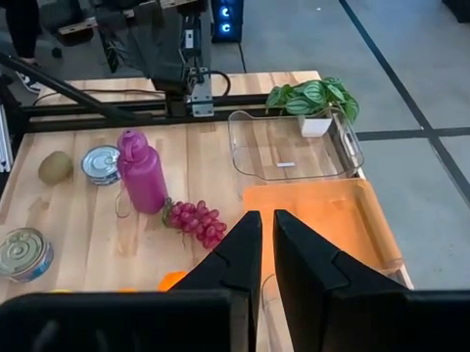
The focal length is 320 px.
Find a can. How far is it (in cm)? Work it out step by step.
Position in the image: (22, 257)
Edge pixels: (5, 239), (39, 276)
Apparent size = sqrt((39 - 5)^2 + (276 - 239)^2) = 50 px
Actual size: about 8.6 cm
Depth = focal length * actual size / apparent size = 320 * 8.6 / 50 = 55.0 cm
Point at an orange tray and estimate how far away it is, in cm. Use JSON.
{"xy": [335, 204], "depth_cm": 66.4}
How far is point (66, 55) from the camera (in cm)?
221.2
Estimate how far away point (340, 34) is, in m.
2.65
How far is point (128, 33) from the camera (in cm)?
36.8
